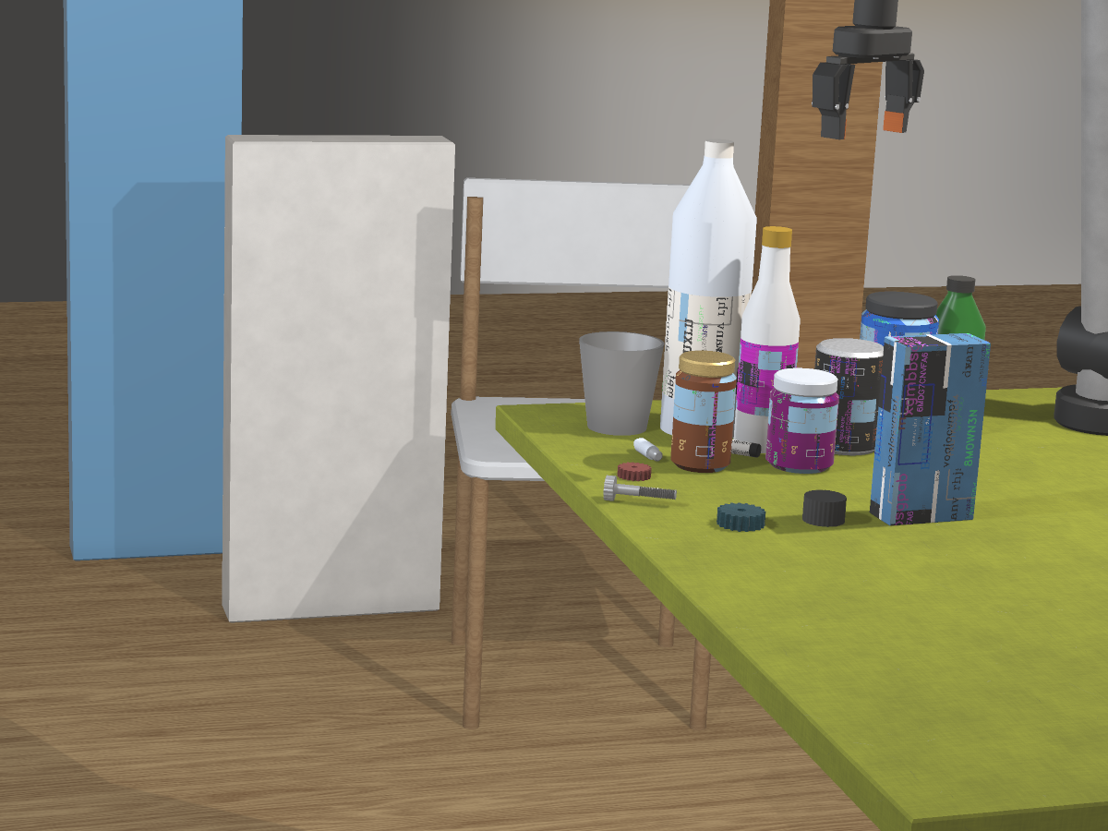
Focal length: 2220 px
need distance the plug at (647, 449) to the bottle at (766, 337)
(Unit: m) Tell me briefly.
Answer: Around 0.17 m.
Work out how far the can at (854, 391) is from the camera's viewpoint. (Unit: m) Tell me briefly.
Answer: Approximately 2.30 m.
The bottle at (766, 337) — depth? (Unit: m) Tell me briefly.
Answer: About 2.28 m from the camera.
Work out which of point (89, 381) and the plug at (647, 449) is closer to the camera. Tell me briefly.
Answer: The plug at (647, 449) is nearer the lens.
